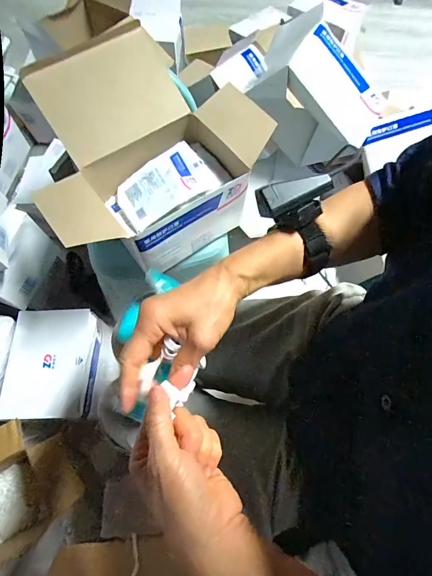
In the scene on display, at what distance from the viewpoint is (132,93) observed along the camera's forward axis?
24.00 inches

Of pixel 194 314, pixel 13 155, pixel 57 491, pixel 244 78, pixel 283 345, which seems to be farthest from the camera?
pixel 13 155

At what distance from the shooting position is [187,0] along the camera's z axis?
1.430m

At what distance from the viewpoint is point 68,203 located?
0.583 meters

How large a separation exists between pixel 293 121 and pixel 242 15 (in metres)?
1.005

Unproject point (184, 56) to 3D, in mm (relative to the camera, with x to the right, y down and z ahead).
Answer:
(-106, -773, 1097)

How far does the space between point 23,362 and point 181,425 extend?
675 mm

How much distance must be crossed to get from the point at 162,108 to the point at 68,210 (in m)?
0.274

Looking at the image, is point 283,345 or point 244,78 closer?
point 283,345

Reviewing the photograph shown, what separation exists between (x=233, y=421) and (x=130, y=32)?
2.279 feet

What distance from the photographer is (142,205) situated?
2.174 feet

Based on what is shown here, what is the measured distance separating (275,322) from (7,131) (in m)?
1.002

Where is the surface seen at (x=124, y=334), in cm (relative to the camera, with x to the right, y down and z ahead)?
(-10.4, 5.3, 37.2)

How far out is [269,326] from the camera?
468mm

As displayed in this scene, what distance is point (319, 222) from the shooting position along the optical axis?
323 millimetres

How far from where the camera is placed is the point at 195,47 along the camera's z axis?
1.157m

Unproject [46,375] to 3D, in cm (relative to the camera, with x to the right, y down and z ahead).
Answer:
(-39.9, 20.6, 77.2)

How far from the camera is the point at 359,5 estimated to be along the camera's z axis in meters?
1.288

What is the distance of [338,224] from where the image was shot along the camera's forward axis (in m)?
0.323

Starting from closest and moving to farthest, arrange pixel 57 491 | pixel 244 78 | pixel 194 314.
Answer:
1. pixel 194 314
2. pixel 57 491
3. pixel 244 78

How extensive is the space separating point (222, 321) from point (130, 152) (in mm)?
510

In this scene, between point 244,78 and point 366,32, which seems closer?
point 244,78

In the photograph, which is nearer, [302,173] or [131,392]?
[131,392]
